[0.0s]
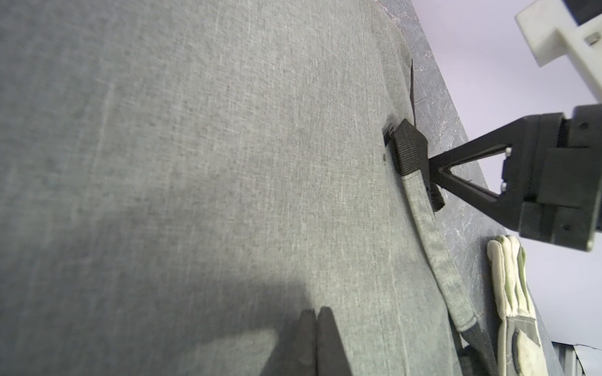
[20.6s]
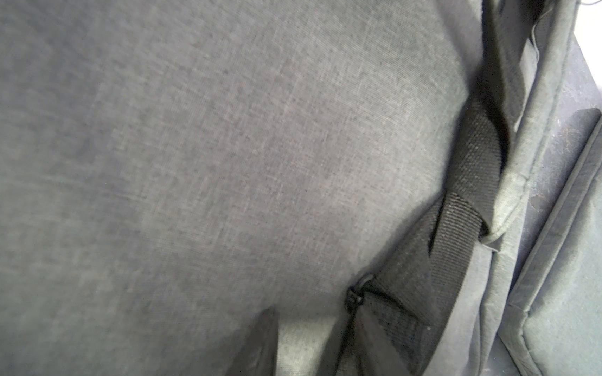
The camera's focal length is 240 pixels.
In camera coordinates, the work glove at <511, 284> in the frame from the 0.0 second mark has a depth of 27.6cm.
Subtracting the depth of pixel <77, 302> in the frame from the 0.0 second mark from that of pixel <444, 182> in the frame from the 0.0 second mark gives 11.5cm.
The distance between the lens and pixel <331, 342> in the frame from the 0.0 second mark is 7.4cm.
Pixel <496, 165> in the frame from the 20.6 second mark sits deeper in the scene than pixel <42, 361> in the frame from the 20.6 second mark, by 6.0cm.
